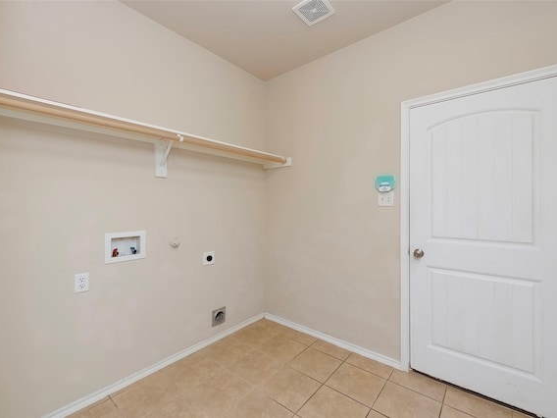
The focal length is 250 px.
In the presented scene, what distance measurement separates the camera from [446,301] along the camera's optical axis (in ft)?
5.82

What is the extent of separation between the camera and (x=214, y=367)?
1946 millimetres

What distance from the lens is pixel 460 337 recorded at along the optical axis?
5.64 ft

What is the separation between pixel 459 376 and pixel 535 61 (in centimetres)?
204

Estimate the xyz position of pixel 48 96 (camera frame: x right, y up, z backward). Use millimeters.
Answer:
(-1343, 656, -1457)

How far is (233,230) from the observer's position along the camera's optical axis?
98.4 inches

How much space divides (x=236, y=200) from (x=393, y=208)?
4.73 ft

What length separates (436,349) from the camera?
5.92 ft

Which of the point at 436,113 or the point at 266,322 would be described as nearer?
the point at 436,113

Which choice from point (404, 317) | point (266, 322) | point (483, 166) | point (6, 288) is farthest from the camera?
point (266, 322)

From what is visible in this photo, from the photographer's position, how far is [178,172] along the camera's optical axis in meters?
2.04

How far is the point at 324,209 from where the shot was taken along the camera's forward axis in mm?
2367

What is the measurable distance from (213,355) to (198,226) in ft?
3.59

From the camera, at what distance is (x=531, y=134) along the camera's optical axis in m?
1.48

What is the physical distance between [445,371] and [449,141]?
161cm

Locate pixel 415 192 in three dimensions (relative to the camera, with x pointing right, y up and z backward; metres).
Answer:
(1.03, 0.12, -1.88)

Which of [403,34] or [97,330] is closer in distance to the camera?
[97,330]

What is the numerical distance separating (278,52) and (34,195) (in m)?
2.13

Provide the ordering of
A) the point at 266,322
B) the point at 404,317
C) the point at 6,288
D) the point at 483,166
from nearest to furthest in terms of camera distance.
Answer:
the point at 6,288 < the point at 483,166 < the point at 404,317 < the point at 266,322

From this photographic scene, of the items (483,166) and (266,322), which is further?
(266,322)

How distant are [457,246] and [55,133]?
265 centimetres

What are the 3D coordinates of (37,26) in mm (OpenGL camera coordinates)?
(-1359, 1032, -1408)

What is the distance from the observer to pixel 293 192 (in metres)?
2.59
